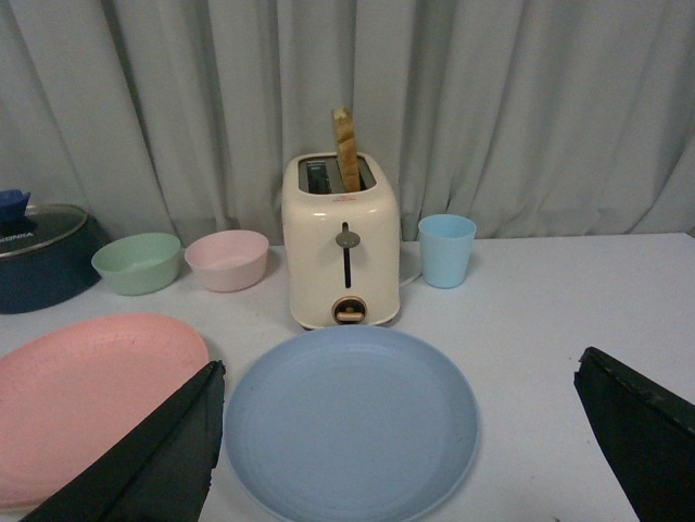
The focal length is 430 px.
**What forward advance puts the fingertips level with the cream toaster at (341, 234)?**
About 12 in

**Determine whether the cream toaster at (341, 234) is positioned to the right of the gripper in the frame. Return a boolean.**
False

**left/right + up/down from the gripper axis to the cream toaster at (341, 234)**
1 in left; 5 in down

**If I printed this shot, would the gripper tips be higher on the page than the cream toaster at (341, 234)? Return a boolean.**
False

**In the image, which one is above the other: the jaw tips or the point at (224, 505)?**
The jaw tips

